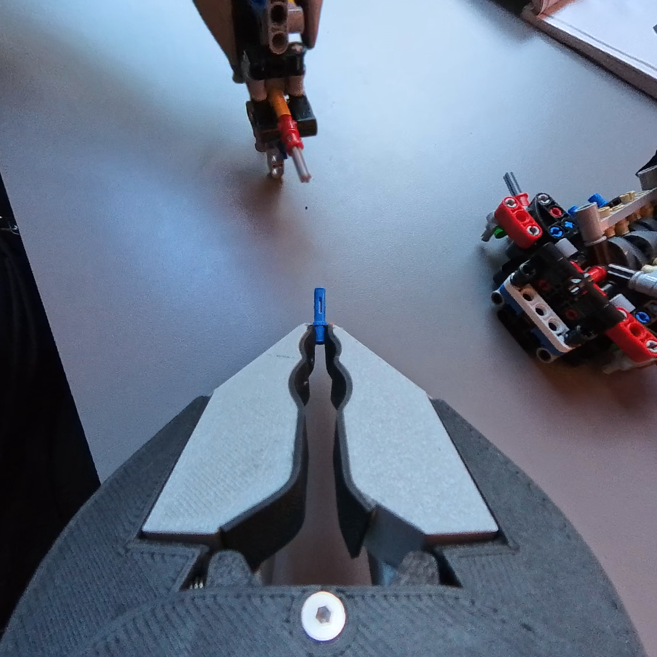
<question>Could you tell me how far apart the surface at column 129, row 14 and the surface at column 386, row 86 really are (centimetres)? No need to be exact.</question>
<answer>18 cm</answer>
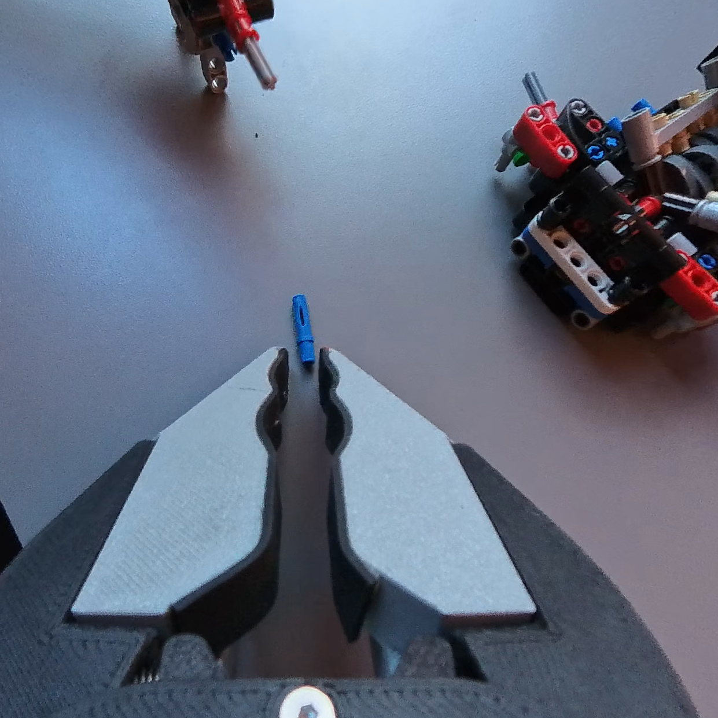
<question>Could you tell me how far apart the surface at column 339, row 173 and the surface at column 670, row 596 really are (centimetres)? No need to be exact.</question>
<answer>18 cm</answer>
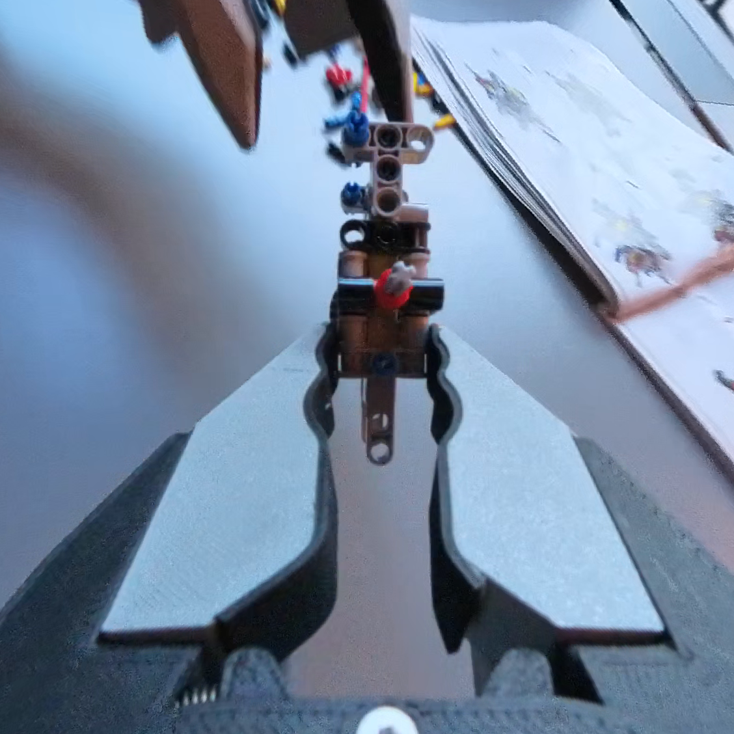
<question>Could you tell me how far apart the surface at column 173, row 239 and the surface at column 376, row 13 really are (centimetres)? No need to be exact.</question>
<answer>13 cm</answer>
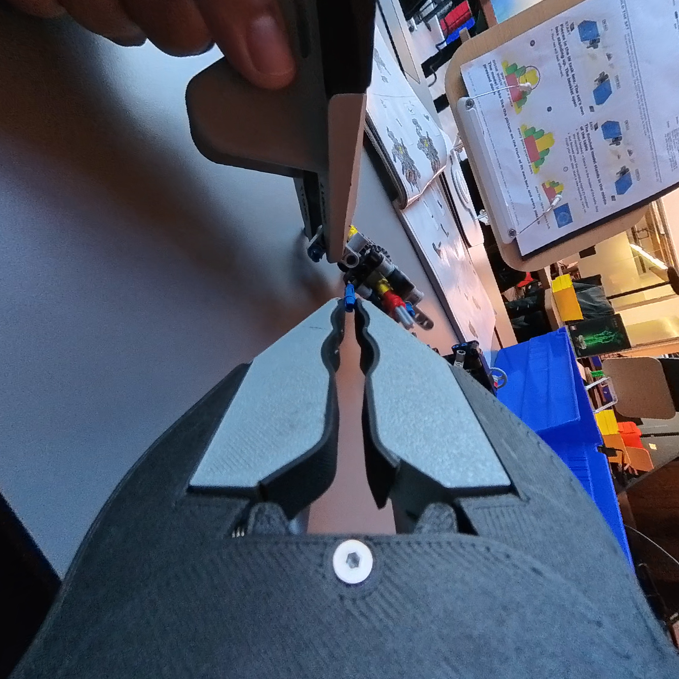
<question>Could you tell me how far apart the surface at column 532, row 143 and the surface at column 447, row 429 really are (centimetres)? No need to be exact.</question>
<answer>56 cm</answer>
